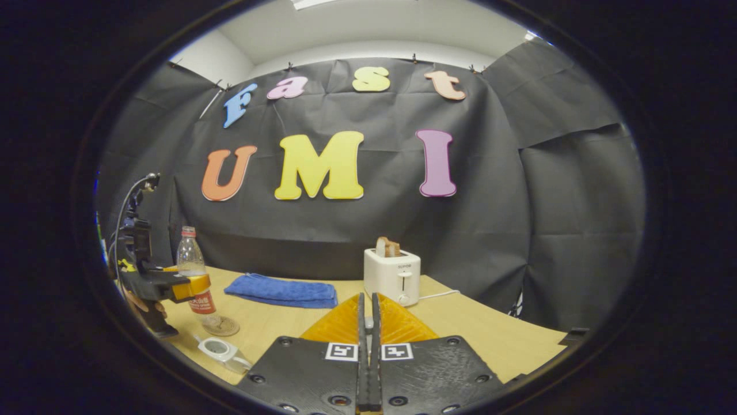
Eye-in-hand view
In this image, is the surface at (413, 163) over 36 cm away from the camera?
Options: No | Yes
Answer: Yes
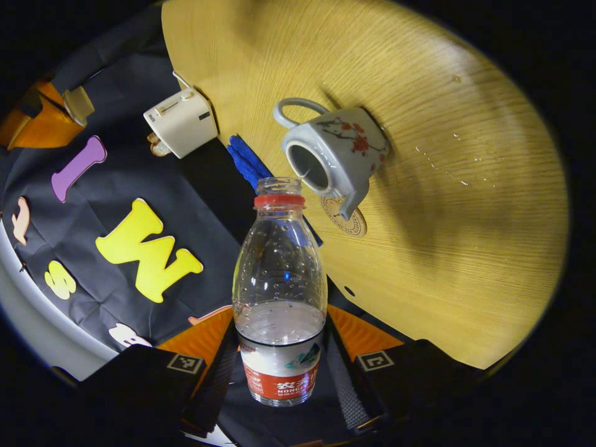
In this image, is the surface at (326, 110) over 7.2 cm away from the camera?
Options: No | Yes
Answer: Yes
